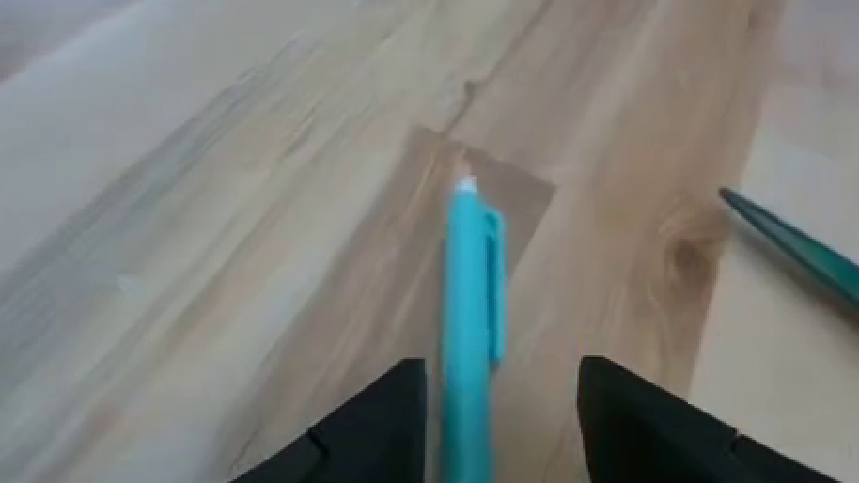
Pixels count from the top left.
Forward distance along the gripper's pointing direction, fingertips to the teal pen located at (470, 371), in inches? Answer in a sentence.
Measured along the approach axis, the fingertips are short of the teal pen located at (470, 371) by 0.3in.
